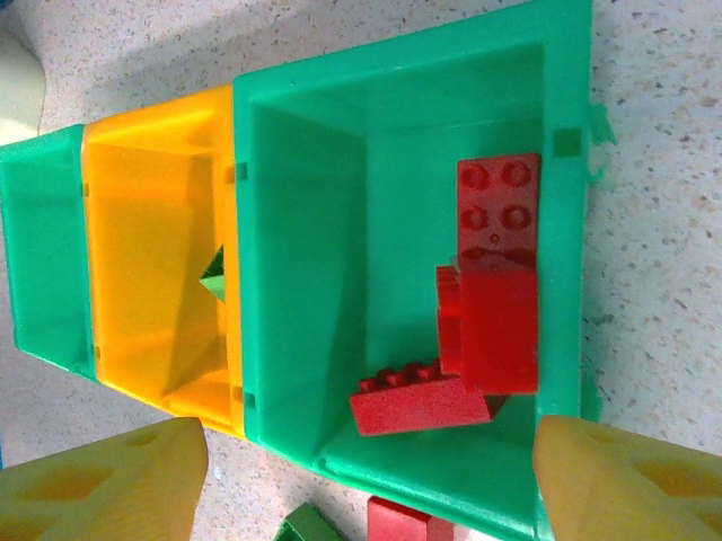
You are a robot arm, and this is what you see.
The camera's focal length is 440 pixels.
**The spot at (384, 87) closer than the spot at (176, 82)? Yes or no?**
Yes.

**Of the spot at (71, 81) and the spot at (359, 85), which is a longer way from the camera?**
The spot at (71, 81) is further.

**Determine the distance from the red-filled bin seen at (304, 247) to the spot at (132, 338). Give it in meters.**
Just about 0.134 m.

